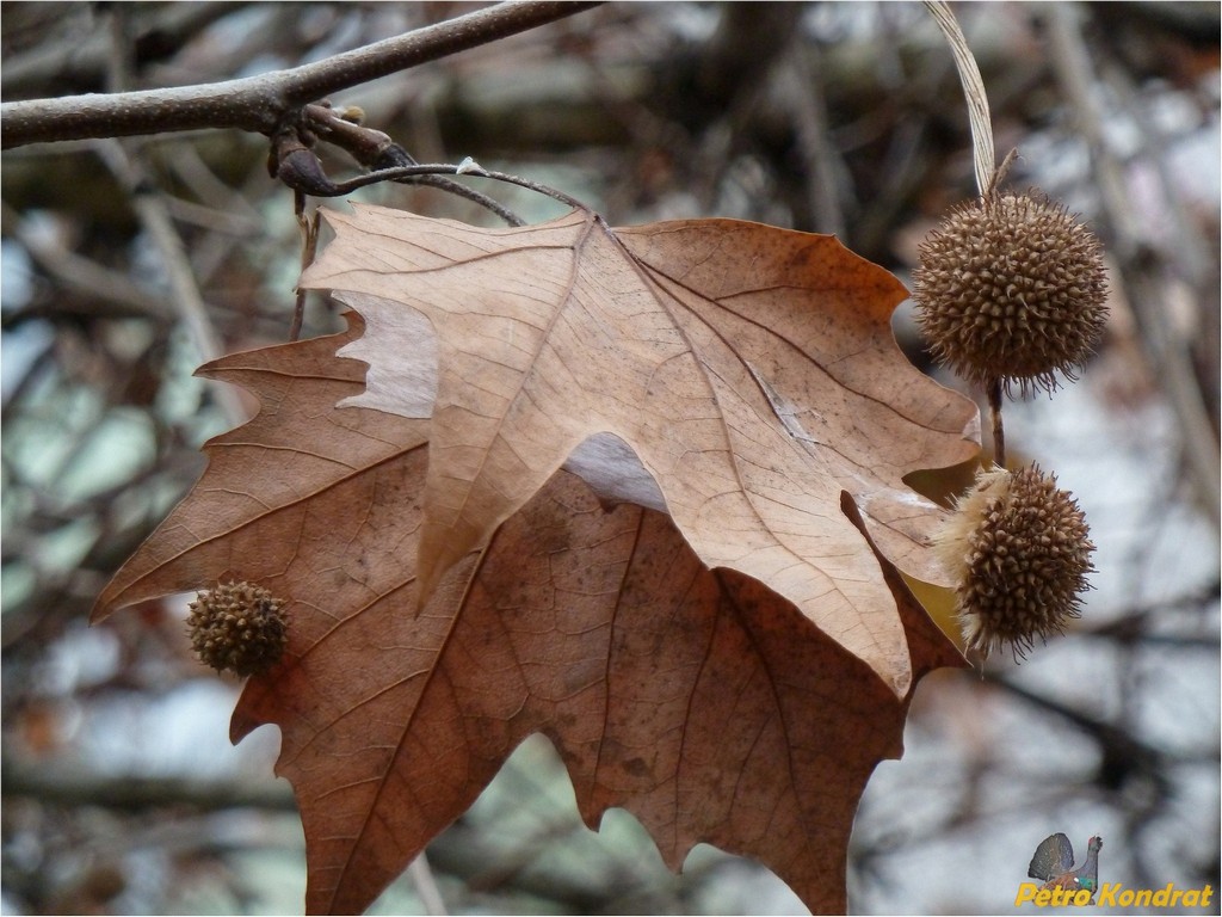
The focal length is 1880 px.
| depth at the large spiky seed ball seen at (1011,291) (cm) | 28.0 |
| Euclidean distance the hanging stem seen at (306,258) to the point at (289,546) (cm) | 4.3 |
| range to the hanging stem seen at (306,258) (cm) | 28.2 |
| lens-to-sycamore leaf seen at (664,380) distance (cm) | 26.7 |
